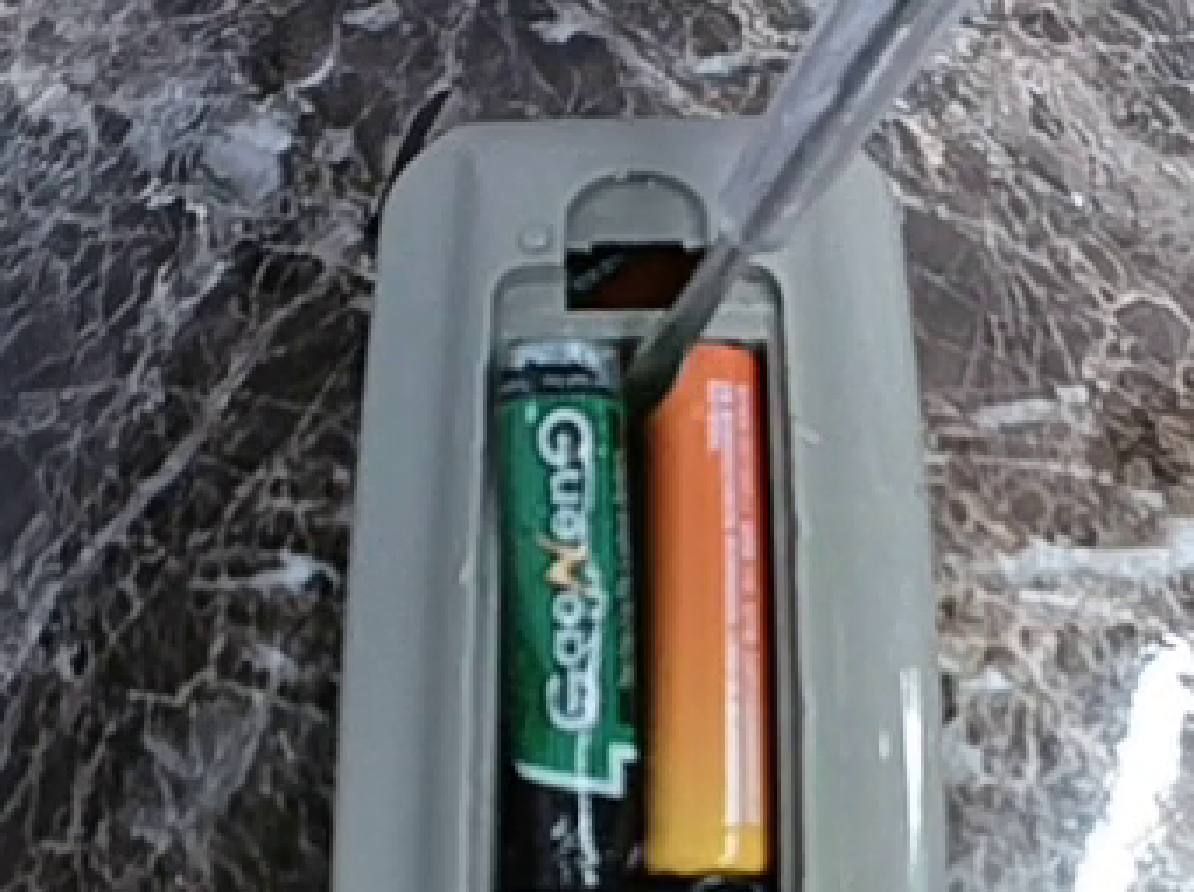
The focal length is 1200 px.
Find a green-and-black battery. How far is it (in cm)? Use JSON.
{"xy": [558, 666], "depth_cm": 8.9}
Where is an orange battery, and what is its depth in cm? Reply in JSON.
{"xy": [705, 606], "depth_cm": 9.1}
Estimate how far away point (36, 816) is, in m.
0.106
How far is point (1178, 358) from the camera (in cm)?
12.4
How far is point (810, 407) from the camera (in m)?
0.096
